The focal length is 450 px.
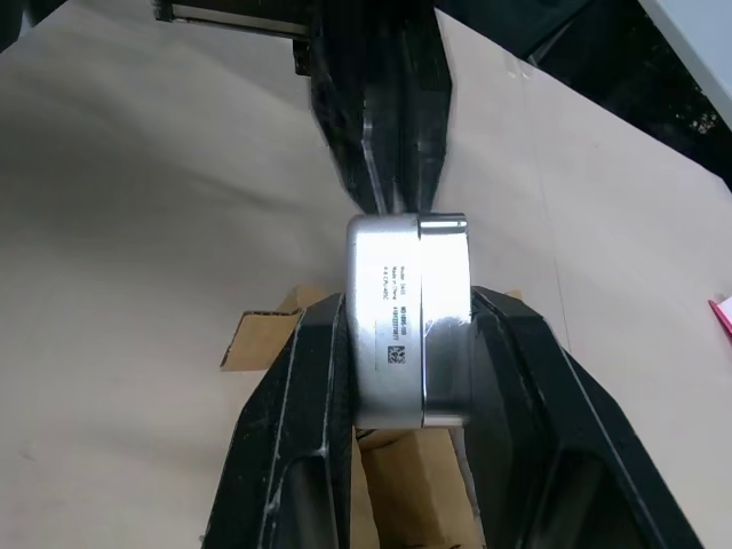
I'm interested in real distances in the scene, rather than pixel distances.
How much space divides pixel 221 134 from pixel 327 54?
171mm

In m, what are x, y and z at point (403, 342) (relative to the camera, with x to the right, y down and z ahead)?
(0.008, 0.013, 0.082)

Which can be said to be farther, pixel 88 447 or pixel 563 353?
pixel 88 447

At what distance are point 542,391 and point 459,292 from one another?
1.06 inches

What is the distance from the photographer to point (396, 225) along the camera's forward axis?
88 mm

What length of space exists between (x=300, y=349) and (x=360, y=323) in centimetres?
1.5

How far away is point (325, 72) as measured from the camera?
11.4cm

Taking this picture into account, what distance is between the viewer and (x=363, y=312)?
0.275 feet

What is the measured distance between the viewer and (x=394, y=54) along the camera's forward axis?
11.4 centimetres

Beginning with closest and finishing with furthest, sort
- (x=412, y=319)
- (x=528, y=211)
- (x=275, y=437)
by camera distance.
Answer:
(x=275, y=437) → (x=412, y=319) → (x=528, y=211)

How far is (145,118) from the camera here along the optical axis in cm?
25.0

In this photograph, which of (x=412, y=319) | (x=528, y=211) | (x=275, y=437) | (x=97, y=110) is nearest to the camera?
(x=275, y=437)

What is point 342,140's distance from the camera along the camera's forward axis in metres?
0.11

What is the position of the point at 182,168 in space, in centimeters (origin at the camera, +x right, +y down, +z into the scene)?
(-9.6, -5.6, 24.1)

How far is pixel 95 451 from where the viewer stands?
6.42 inches

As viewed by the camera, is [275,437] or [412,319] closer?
[275,437]

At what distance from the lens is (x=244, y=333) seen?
0.543 ft

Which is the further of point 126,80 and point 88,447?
point 126,80

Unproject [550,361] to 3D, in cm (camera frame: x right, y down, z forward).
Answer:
(2.8, 1.3, 6.6)

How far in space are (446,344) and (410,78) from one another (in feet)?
0.22

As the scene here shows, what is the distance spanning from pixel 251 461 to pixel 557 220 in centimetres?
38.1

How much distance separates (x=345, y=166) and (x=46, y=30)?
0.840 ft

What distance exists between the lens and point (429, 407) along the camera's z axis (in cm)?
8.1
